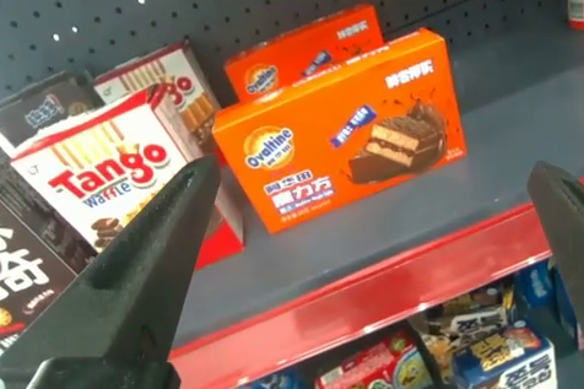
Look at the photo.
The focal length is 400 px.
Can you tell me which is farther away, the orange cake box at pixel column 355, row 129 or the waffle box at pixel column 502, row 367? waffle box
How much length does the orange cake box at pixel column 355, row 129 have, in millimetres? 173
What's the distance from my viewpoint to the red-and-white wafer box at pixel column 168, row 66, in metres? 0.408
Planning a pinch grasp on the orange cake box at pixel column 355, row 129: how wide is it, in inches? 4.1
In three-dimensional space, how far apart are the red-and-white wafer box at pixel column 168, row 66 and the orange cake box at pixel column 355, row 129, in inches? 9.1
